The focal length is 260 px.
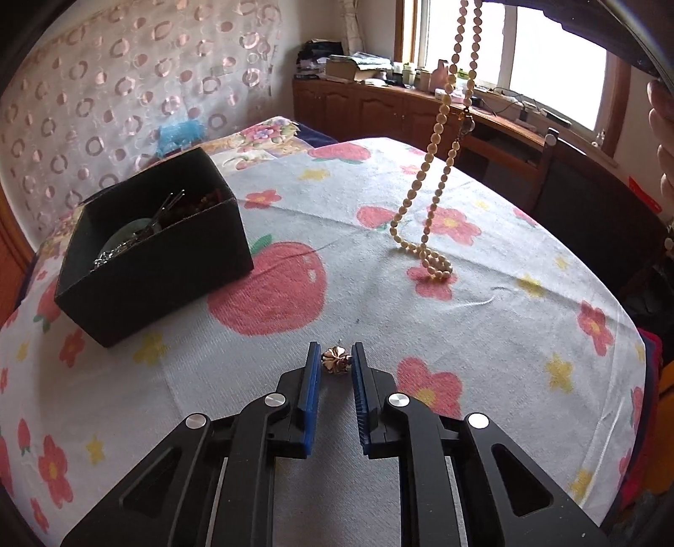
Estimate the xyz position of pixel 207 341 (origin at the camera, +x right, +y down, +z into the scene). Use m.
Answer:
(-0.074, 0.032, 0.134)

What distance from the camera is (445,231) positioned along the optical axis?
20.1 cm

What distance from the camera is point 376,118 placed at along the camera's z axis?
130.2 centimetres

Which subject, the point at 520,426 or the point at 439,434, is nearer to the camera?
the point at 439,434

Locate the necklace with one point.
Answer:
(438, 139)

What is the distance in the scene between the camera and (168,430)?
98 millimetres

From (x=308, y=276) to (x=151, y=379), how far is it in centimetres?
11.8

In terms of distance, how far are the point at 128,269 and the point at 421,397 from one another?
0.549 ft

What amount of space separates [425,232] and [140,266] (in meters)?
0.193

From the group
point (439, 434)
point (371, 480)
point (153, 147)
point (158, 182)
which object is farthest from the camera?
point (153, 147)

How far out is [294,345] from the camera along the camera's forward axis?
135 millimetres

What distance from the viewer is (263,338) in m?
0.137

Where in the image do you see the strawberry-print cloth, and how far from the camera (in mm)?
(506,337), 138 mm

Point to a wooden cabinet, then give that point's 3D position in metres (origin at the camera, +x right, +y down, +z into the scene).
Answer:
(379, 110), at (0.250, -1.026, 1.241)

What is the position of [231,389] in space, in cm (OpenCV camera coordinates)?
(-5.3, 5.3, 11.7)

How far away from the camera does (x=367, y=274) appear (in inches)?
6.62

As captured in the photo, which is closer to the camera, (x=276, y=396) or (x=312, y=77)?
(x=276, y=396)

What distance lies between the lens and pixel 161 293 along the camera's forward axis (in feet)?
0.424

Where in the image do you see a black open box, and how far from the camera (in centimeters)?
(156, 257), 11.4 centimeters

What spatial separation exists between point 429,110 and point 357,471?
140.3cm

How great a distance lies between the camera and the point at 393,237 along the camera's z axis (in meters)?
0.193
